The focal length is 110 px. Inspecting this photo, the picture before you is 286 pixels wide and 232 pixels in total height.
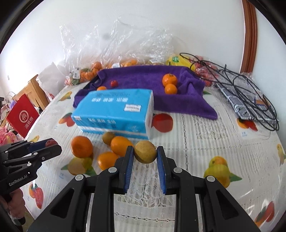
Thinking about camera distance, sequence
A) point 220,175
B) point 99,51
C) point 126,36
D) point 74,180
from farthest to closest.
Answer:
point 99,51
point 126,36
point 220,175
point 74,180

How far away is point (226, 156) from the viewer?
15.3 cm

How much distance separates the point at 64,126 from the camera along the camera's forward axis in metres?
0.248

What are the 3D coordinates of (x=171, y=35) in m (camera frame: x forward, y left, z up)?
(0.372, -0.120, 0.382)

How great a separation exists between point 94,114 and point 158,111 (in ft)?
0.456

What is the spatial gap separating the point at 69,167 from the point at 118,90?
0.188 meters

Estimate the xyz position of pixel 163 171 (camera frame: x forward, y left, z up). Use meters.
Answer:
(0.073, -0.013, -0.036)

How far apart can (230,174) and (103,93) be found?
287mm

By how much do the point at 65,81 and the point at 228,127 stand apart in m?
0.685

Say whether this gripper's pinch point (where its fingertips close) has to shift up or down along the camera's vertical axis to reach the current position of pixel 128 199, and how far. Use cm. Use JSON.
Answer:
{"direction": "down", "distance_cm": 7.4}

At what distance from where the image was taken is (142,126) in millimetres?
168

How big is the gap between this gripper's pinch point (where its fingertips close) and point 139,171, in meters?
0.052

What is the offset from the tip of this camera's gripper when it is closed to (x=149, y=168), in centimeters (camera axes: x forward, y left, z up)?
(3.3, -0.7, -3.7)

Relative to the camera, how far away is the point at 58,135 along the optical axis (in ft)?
0.741

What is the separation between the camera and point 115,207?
0.117 meters

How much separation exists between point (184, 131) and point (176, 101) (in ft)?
0.217

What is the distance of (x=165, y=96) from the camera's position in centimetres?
22.8

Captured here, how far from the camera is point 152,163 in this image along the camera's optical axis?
0.168 m

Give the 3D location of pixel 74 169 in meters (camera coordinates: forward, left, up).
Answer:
(0.161, 0.131, -0.090)

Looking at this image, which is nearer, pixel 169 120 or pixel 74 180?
pixel 74 180

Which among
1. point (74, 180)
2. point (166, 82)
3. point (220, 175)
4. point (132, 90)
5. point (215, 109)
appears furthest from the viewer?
point (166, 82)

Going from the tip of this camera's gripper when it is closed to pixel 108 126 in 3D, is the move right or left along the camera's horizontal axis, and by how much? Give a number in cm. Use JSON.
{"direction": "left", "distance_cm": 6.5}

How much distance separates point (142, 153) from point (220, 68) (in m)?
0.450

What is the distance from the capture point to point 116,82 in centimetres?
33.8

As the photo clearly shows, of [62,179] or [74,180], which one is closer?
[74,180]

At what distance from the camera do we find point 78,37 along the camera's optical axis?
295 mm

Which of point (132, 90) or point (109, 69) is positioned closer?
point (132, 90)
